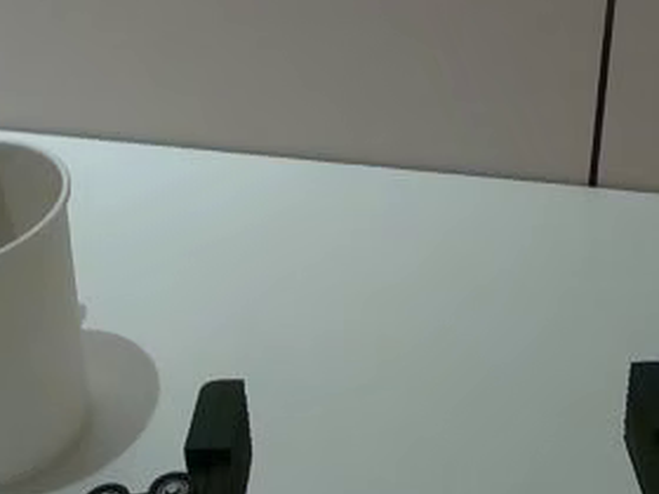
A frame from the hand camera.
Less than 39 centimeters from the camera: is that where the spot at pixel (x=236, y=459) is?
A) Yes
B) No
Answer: A
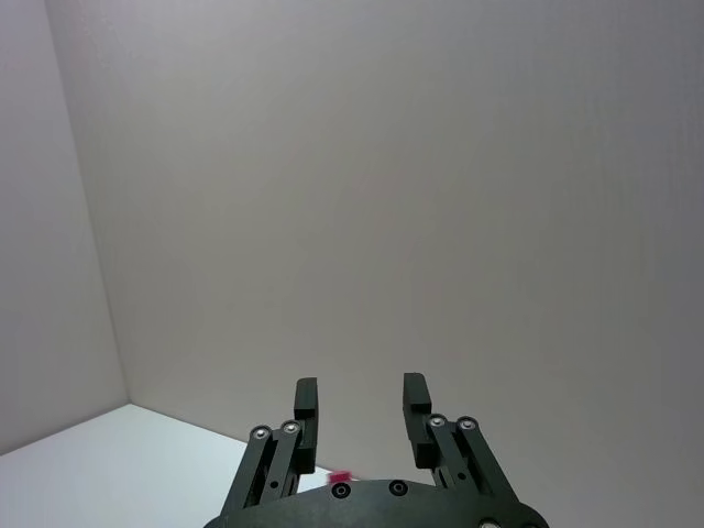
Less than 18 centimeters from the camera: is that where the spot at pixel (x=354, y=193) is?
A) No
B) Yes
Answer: A
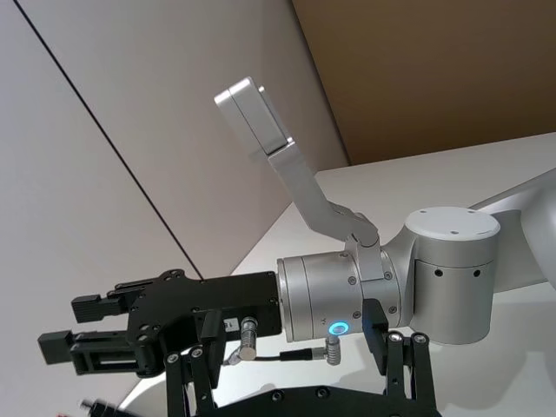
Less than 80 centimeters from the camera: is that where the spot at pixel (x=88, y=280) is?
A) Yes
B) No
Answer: A
